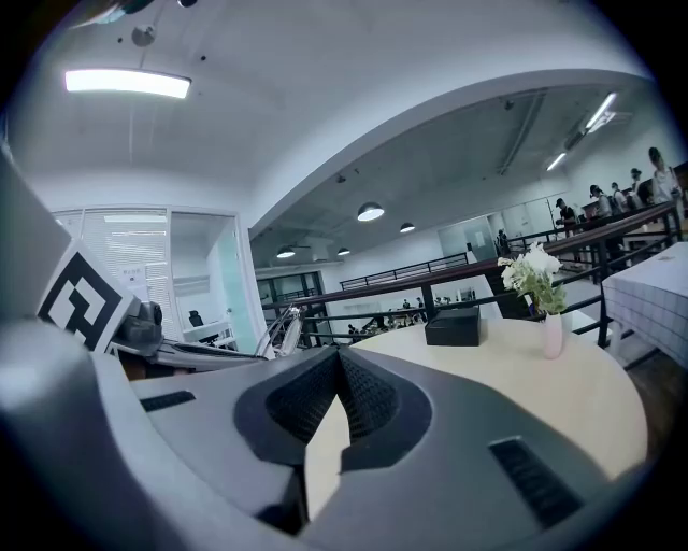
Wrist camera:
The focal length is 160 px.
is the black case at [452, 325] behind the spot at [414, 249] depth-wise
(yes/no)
no
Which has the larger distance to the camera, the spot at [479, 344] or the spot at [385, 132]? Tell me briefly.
The spot at [385, 132] lies farther out.
